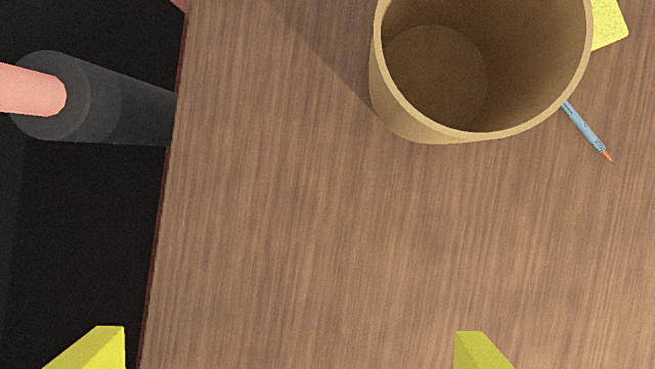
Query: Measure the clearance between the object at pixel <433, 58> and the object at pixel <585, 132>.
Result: 52 mm
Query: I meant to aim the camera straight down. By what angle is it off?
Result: 4 degrees
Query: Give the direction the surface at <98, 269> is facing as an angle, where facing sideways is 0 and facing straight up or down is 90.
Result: 0 degrees
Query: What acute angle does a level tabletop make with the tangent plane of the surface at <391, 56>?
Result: 0 degrees
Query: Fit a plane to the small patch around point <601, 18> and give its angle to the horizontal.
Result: 0 degrees
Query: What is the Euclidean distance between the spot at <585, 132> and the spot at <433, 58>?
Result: 164 mm
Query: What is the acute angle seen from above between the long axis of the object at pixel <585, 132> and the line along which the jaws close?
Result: 49 degrees
